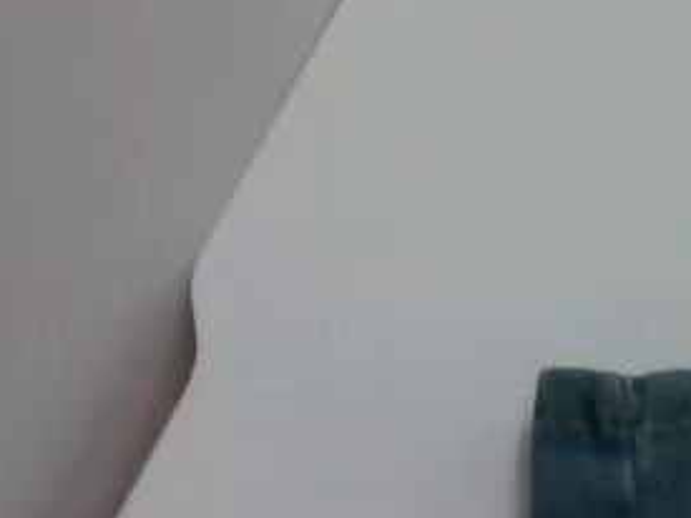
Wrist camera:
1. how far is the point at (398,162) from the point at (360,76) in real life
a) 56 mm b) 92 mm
a) 56 mm
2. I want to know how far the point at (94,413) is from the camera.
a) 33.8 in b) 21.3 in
b) 21.3 in
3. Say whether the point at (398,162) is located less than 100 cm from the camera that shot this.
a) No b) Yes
b) Yes
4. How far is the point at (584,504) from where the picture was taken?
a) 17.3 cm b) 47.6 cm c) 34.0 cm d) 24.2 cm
b) 47.6 cm
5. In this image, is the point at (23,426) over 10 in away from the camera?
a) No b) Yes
b) Yes
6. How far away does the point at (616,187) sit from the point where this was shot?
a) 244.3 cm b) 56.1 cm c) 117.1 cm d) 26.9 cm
b) 56.1 cm
